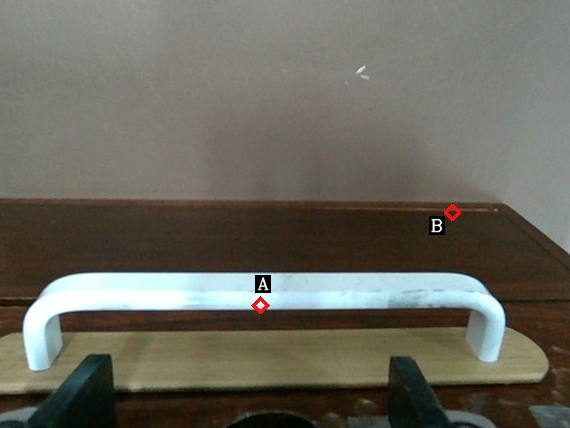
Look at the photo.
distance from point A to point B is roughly 19cm
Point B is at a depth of 31cm.
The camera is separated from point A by 16cm.
